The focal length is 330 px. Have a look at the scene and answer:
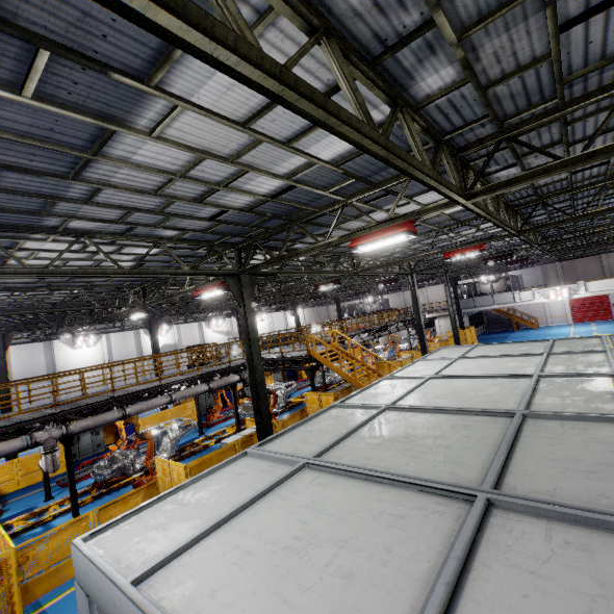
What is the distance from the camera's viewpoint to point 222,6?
2367mm

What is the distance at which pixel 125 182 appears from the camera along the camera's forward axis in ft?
20.5

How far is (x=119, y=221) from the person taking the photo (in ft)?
26.0

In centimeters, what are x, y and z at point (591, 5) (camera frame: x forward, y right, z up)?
(374, 331, 351)

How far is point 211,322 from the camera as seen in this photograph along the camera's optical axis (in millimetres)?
45915

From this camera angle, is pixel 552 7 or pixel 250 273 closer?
pixel 552 7

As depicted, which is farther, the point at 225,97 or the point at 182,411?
the point at 182,411

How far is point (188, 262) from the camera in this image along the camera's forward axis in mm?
13594

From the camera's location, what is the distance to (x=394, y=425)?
459cm

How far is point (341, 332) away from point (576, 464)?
17.6 meters

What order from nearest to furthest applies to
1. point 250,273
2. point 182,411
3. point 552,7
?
point 552,7, point 250,273, point 182,411

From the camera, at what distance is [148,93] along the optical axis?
3994 mm

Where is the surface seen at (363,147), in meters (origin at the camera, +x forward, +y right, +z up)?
(3.86, 0.67, 1.88)

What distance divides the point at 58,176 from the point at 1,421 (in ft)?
38.9

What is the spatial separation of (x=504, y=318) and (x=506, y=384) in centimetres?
4778

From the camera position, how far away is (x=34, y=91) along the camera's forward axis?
3810mm

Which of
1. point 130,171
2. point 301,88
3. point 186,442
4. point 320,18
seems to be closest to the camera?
point 301,88

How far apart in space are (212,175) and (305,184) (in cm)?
211

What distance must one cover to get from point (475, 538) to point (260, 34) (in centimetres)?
490

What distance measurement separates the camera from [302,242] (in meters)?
13.2

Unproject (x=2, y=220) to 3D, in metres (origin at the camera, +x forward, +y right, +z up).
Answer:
(7.05, -6.34, 1.82)

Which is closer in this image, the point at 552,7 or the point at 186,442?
the point at 552,7

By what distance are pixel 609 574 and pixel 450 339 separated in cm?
3150
